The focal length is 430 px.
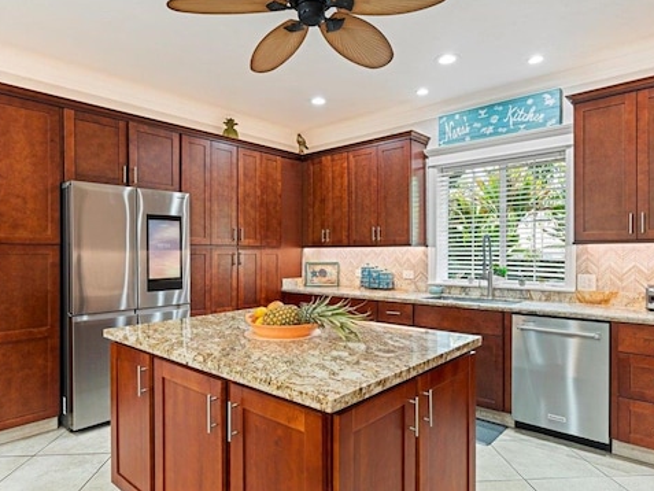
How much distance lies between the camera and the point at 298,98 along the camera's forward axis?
438 cm

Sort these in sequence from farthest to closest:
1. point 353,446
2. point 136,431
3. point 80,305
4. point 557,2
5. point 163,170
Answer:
1. point 163,170
2. point 80,305
3. point 557,2
4. point 136,431
5. point 353,446

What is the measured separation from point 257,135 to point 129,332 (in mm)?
3520

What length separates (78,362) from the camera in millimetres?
3256

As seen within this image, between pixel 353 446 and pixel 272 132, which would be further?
pixel 272 132

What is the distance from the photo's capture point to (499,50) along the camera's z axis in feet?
10.8

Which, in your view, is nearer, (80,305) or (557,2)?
(557,2)

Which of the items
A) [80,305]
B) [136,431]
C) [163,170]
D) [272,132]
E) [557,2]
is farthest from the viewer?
[272,132]

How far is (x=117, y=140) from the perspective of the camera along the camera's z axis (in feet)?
12.0

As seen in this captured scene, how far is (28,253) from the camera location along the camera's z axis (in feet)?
10.4

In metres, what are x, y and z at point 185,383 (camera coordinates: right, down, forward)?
(-0.58, 0.57, 1.77)

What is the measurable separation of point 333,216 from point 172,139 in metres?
1.90

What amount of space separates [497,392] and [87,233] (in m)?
3.43

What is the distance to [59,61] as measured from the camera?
354 centimetres

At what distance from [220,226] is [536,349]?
122 inches

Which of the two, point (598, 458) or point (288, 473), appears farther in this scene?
point (598, 458)

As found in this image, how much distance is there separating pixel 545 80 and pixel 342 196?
7.36 ft

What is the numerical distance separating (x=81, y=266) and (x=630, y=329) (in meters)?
3.89

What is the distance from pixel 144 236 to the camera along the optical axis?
363 centimetres

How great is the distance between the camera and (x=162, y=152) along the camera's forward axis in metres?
3.97

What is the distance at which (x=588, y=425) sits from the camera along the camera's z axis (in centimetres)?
293

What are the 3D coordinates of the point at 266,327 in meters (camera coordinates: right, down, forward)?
(-0.28, 0.38, 2.01)

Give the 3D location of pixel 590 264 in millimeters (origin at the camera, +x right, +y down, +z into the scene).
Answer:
(2172, 155, 3535)
